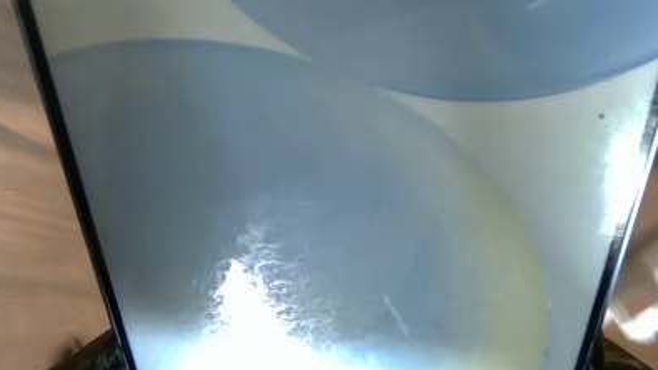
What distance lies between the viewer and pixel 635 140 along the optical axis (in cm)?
6.6

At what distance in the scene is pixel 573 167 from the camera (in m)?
0.07

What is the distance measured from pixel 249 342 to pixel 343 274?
2.0cm

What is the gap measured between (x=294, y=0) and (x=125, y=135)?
0.03 meters

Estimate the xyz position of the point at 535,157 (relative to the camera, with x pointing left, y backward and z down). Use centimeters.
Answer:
(-2.7, -6.8, -0.4)

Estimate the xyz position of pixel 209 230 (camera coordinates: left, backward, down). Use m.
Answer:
(0.016, -0.077, 0.006)

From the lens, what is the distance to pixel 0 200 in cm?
15.6

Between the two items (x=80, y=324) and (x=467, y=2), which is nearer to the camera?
(x=467, y=2)

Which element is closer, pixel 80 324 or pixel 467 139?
pixel 467 139

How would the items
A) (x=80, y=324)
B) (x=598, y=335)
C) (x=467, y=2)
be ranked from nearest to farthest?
(x=467, y=2)
(x=598, y=335)
(x=80, y=324)

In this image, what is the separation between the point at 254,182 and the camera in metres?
0.07

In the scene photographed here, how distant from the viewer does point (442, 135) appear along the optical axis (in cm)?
6.8

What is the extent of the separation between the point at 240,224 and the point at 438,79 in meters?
0.03

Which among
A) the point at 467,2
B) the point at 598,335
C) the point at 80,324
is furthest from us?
the point at 80,324

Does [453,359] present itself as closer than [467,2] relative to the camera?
No

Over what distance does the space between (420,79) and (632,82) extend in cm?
2.5

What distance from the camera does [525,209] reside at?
72 mm

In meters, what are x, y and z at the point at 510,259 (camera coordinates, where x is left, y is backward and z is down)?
(-0.026, -0.076, 0.011)

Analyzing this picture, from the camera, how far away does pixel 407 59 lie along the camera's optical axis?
0.06 meters

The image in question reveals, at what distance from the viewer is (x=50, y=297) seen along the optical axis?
20.3 cm

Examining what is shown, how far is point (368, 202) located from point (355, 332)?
23mm

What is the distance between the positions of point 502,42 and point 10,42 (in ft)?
0.35

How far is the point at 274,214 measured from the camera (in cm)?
7.5
